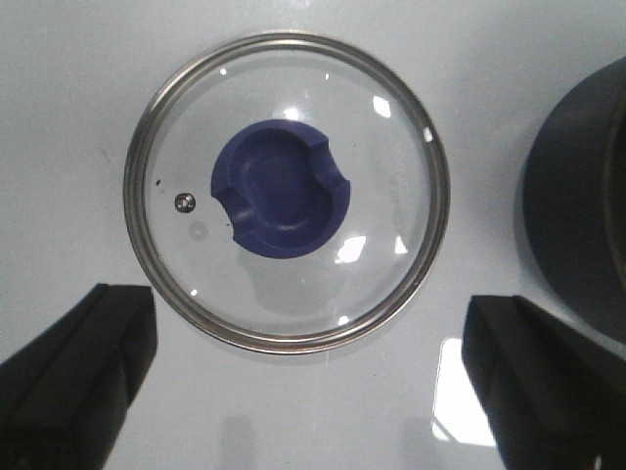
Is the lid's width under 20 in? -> Yes
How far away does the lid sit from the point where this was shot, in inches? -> 8.4 in
